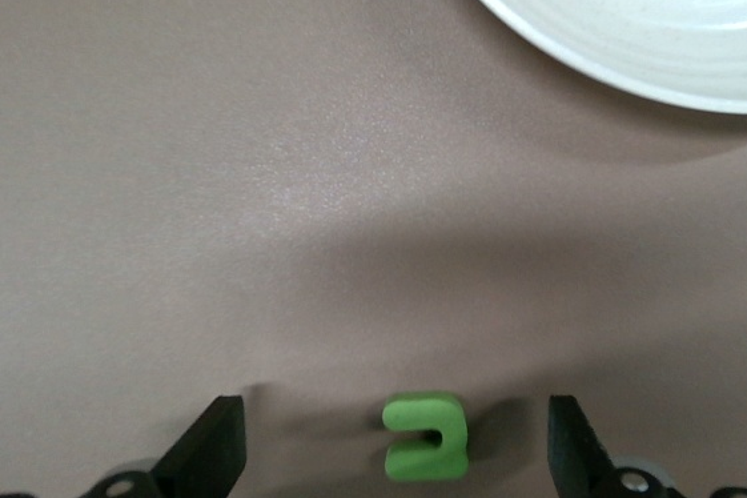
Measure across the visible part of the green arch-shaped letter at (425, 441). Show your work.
True size ≈ 2.4 cm
Edge pixels: (423, 393), (427, 480)
Size in pixels = √((427 - 423)² + (480 - 393)²) = 87 px
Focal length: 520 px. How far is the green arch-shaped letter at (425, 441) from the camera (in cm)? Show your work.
Depth = focal length × true size / size in pixels = 520 × 2.4 / 87 = 14.3 cm
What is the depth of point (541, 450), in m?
0.156
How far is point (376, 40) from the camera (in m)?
0.157
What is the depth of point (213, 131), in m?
0.157
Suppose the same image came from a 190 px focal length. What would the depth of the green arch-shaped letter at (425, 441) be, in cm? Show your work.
Depth = focal length × true size / size in pixels = 190 × 2.4 / 87 = 5.2 cm
